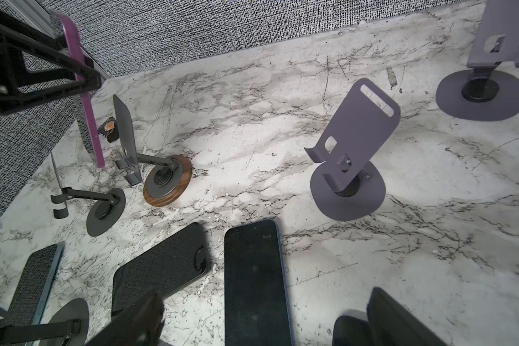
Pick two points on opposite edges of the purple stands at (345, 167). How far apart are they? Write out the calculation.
Real span ≈ 14.3 cm
Edges: (335, 219), (363, 78)
Span in pixels = √((363 - 335)² + (219 - 78)²) = 144 px
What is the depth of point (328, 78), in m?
0.375
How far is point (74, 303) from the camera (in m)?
0.316
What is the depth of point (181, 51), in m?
0.566
